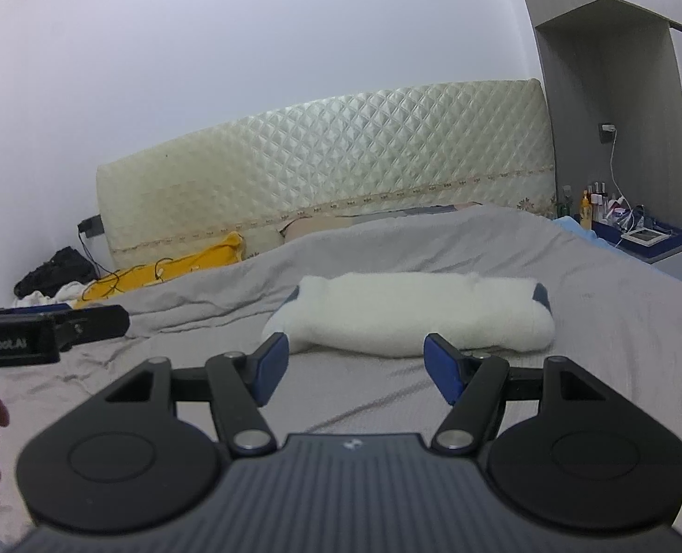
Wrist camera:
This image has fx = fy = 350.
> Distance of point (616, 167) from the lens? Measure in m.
0.969m
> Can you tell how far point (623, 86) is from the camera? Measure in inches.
33.5in
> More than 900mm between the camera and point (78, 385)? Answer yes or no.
No
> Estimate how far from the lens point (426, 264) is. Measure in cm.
76.1cm
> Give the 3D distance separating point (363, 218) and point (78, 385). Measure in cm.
88.1cm
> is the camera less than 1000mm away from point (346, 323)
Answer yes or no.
Yes
